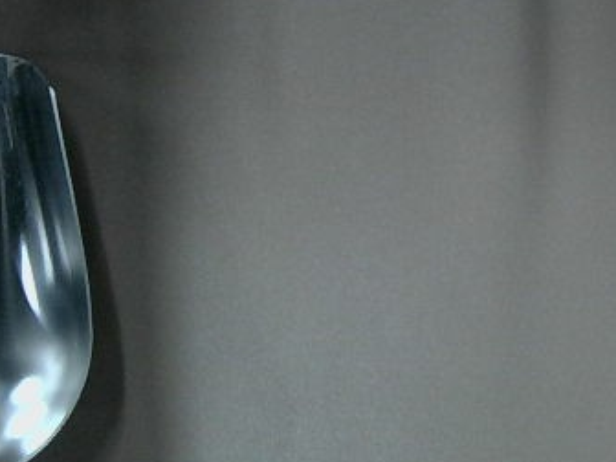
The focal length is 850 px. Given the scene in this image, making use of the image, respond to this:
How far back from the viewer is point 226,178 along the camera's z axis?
319 mm

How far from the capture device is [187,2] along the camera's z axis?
0.311 metres

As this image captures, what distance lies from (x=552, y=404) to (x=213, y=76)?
18.1 centimetres

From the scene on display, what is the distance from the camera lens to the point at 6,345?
299 millimetres

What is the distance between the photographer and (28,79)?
307mm

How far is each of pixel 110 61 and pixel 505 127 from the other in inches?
5.76

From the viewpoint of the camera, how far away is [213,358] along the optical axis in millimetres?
329

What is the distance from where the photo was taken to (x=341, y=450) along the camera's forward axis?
33.2 cm

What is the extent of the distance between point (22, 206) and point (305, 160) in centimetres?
10.0

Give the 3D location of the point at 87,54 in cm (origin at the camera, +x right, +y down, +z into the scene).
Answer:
(-7.9, -6.4, 31.5)

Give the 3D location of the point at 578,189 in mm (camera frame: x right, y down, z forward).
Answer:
(102, -16, 315)

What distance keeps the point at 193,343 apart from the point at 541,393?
0.450 ft

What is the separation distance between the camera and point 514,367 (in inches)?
12.82

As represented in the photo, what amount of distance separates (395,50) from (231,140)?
0.069 meters

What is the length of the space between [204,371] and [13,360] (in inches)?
2.71

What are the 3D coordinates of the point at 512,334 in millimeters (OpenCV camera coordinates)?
(79, 40, 324)

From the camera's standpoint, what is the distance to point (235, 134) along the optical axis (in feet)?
1.040

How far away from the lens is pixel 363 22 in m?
0.310
